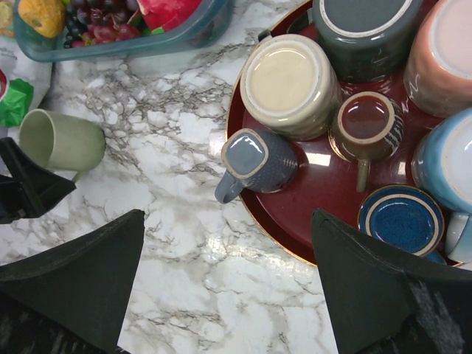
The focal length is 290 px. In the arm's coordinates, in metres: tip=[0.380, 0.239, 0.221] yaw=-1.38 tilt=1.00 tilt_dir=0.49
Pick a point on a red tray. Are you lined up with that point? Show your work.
Red tray: pixel (323, 184)
Where the gripper would land, going straight down: (306, 204)
Offset right in the picture ≈ 0.019 m
Offset up in the picture ≈ 0.022 m
Picture right, in the arm's axes = (cos(yaw), sin(yaw)) = (cos(-1.38), sin(-1.38)) = (0.190, -0.982)
Picture up, in the arm's axes = (-sin(yaw), cos(yaw)) = (0.982, 0.190)
Move = offset right · picture right + offset up · picture up = 0.019 · (0.190, -0.982) + 0.022 · (0.982, 0.190) = (0.025, -0.014) m
Target = tip + move = (0.380, 0.239) + (0.025, -0.014) = (0.405, 0.225) m
Distance to move = √(0.025² + (-0.014)²) = 0.029 m
Lined up (within 0.02 m)? 0.029 ≥ 0.02, so no
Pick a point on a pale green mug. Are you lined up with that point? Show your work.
Pale green mug: pixel (60, 141)
Where the gripper would land, going straight down: (306, 204)
Offset right in the picture ≈ -0.315 m
Offset up in the picture ≈ 0.088 m
Picture right, in the arm's axes = (cos(yaw), sin(yaw)) = (cos(-1.38), sin(-1.38)) = (0.190, -0.982)
Picture up, in the arm's axes = (-sin(yaw), cos(yaw)) = (0.982, 0.190)
Move = offset right · picture right + offset up · picture up = -0.315 · (0.190, -0.982) + 0.088 · (0.982, 0.190) = (0.027, 0.326) m
Target = tip + move = (0.380, 0.239) + (0.027, 0.326) = (0.407, 0.565) m
Distance to move = √(0.027² + 0.326²) = 0.327 m
Lined up (within 0.02 m)? 0.327 ≥ 0.02, so no
